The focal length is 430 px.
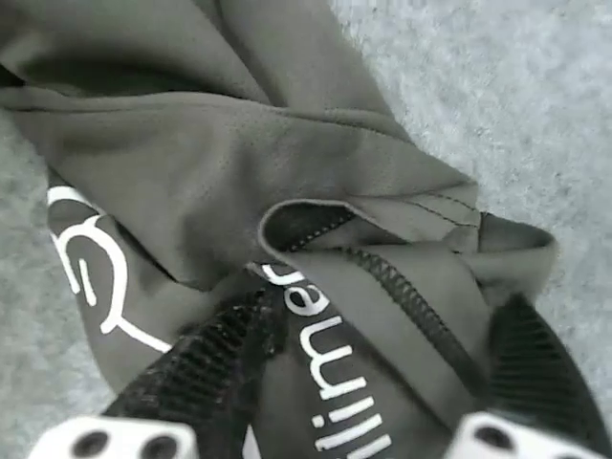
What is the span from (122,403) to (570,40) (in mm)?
172

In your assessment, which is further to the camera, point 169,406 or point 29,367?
point 29,367

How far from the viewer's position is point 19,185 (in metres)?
0.14

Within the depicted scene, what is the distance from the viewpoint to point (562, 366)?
3.55 inches

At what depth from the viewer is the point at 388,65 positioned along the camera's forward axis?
0.472 feet

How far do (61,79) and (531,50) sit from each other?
150 mm

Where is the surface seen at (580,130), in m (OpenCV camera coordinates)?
(0.097, -0.032, 0.151)

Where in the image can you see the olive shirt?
[221, 183]

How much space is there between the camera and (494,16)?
0.479 ft

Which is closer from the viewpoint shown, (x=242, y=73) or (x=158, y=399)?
(x=158, y=399)

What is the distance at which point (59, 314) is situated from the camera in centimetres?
14.1

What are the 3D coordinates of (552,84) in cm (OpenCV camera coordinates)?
(8.6, -4.7, 14.9)

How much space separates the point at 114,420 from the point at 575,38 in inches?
6.91

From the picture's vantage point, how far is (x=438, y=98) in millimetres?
146

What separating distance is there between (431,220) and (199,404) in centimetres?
8.2

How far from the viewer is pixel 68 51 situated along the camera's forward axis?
0.403ft

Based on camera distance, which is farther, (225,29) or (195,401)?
(225,29)

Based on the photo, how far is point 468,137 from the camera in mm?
147
